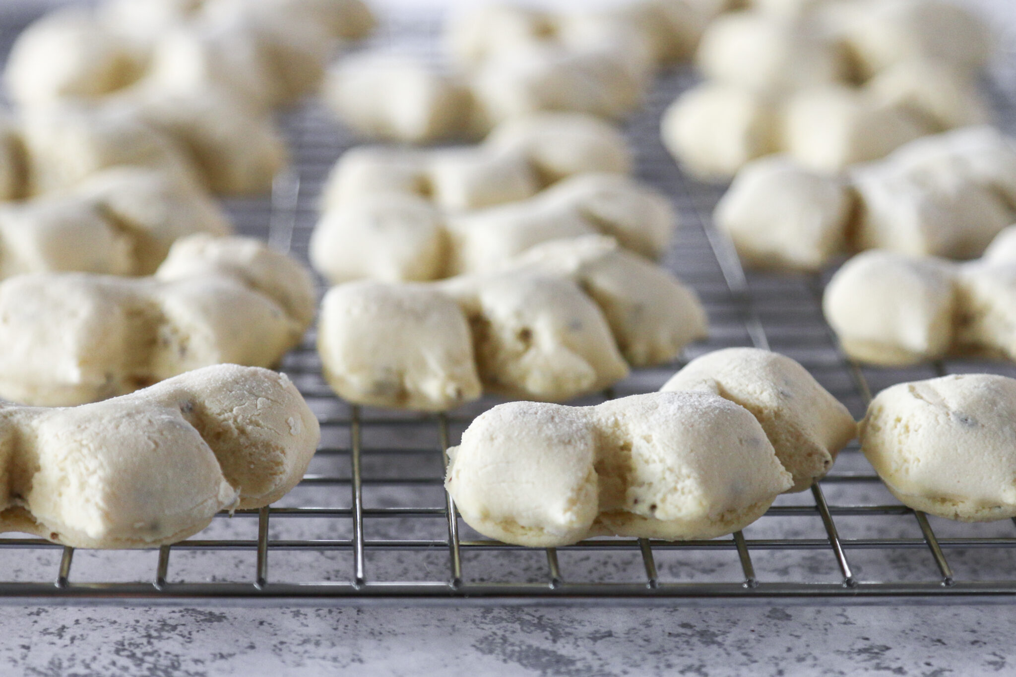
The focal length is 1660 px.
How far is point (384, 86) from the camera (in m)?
0.43
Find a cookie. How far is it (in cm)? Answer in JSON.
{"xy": [612, 469], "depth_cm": 27.5}
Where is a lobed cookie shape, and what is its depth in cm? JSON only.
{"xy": [507, 329], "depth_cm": 31.4}
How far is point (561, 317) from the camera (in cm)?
31.4
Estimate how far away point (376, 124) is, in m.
0.44
